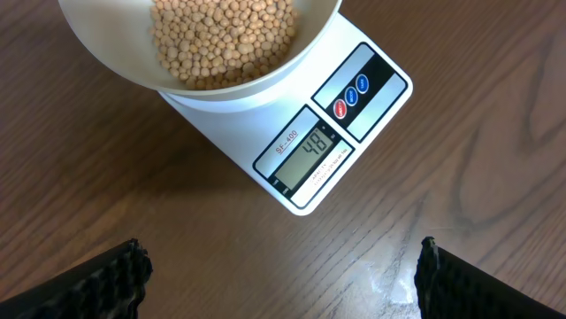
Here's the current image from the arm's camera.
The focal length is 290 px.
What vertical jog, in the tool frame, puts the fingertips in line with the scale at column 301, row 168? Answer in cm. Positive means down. 3.8
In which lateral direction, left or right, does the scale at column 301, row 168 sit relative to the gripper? right
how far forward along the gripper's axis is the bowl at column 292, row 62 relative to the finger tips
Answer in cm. 9.3
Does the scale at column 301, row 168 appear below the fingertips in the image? no
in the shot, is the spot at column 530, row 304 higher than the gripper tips no
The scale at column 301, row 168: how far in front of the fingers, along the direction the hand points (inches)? 5.4
